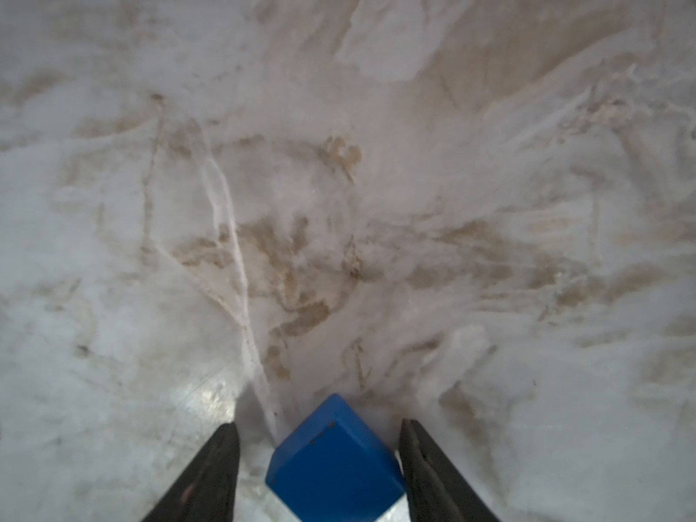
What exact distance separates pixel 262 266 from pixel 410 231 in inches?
1.91

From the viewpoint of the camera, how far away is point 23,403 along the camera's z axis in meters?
0.092

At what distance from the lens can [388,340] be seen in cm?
9.6

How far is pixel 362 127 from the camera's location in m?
0.094

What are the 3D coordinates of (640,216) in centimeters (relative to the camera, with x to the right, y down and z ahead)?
(8.8, -1.2, 9.9)

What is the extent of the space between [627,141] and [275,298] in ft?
0.382

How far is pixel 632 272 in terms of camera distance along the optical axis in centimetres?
9.9

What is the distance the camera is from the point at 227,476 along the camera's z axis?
7.8 cm

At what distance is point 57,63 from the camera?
8.9 cm

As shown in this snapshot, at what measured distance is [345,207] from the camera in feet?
0.310

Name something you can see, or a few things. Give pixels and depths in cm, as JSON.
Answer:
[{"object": "blue block", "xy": [334, 461], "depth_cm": 8.4}, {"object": "bench", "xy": [136, 226], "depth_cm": 9.2}]

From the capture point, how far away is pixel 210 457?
0.073m

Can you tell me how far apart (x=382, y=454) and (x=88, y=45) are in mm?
152

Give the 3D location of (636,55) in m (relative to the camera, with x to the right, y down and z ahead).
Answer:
(0.084, -0.056, 0.097)

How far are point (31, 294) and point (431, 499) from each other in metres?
0.136
